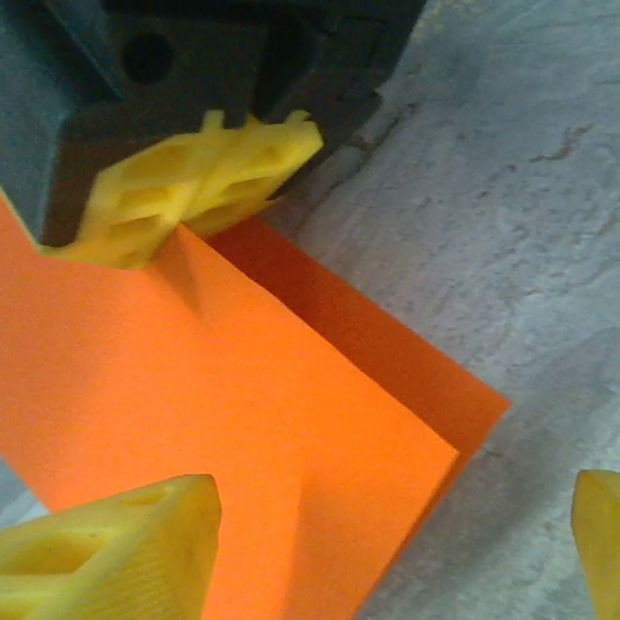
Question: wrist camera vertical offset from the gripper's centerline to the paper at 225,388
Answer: 1.0 centimetres up.

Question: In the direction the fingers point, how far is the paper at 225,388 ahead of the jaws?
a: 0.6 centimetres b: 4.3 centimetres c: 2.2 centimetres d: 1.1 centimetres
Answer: c

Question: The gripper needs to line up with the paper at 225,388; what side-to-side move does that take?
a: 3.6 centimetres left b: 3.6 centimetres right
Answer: a

